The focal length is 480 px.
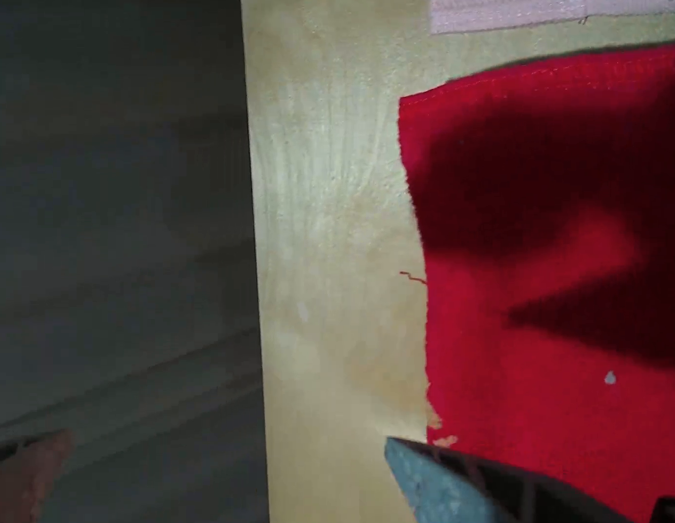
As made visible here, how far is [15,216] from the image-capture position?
65.0 centimetres

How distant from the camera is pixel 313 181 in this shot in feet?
0.841

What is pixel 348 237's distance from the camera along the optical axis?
0.817ft

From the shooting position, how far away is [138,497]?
3.011 feet

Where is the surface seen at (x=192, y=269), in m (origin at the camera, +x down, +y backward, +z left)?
(0.010, -0.900, 0.275)

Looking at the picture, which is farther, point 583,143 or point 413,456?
point 583,143

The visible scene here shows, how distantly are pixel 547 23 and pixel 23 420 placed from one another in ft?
2.950

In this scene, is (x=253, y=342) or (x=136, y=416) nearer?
(x=136, y=416)

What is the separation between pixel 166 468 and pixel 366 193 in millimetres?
948

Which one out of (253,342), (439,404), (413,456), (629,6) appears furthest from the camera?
(253,342)

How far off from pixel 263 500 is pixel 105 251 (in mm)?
818

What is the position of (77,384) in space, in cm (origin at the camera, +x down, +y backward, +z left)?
(22.1, -77.6, 46.3)

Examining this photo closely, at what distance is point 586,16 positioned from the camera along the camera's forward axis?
15.0 cm

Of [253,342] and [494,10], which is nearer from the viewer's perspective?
[494,10]

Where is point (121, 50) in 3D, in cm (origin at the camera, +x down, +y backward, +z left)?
(-34.3, -71.0, 33.0)

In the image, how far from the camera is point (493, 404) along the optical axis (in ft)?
0.606

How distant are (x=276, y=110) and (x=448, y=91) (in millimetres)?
128

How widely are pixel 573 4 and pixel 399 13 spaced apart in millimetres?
70

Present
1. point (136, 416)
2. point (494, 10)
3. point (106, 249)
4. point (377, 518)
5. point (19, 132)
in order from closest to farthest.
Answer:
point (494, 10), point (377, 518), point (19, 132), point (106, 249), point (136, 416)

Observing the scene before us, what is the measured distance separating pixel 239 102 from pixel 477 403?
32.55 inches

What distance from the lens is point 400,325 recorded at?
23.9cm

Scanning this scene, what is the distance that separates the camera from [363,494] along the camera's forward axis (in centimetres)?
29.2

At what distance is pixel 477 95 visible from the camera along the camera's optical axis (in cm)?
15.2
